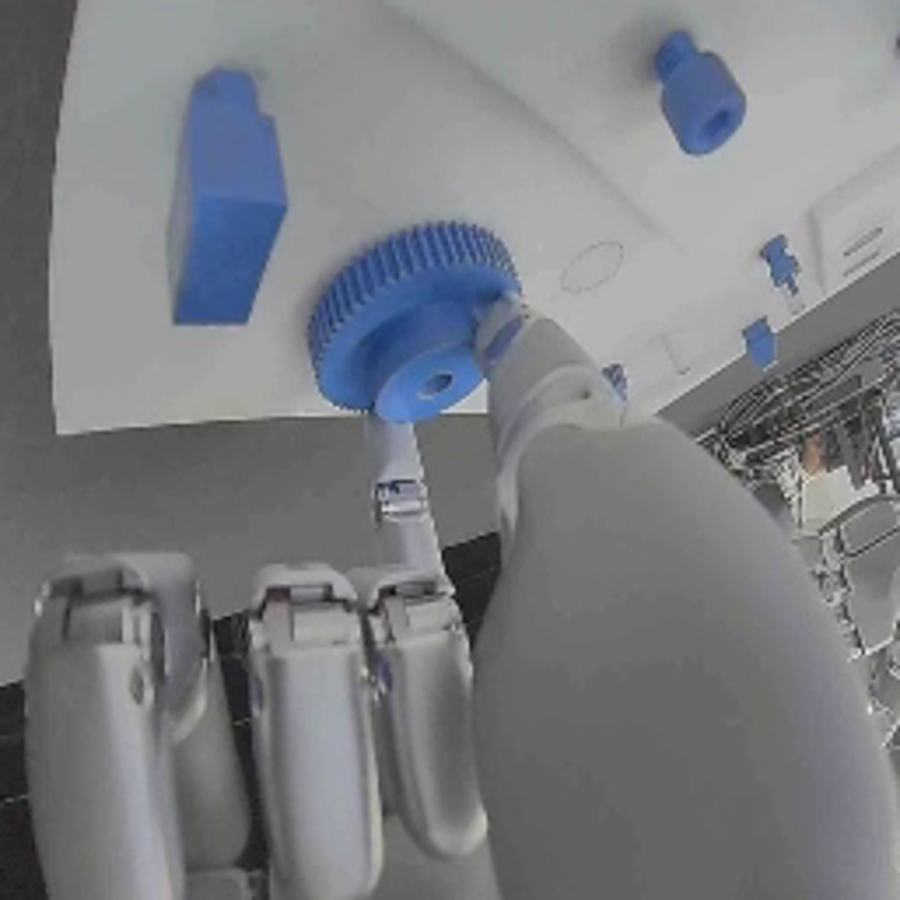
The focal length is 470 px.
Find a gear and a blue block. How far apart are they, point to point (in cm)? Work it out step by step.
Gear: pixel (414, 327), depth: about 10.8 cm
Blue block: pixel (222, 197), depth: about 4.5 cm
Difference in the image plane: about 1.3 cm
Depth difference = 10.8 - 4.5 = 6.3 cm
Distance = sqrt(difference in the image plane^2 + depth difference^2) = sqrt(1.3^2 + 6.3^2) = 6.4 cm
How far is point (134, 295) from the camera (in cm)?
7.5
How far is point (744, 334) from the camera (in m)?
0.283
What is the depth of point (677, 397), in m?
0.389
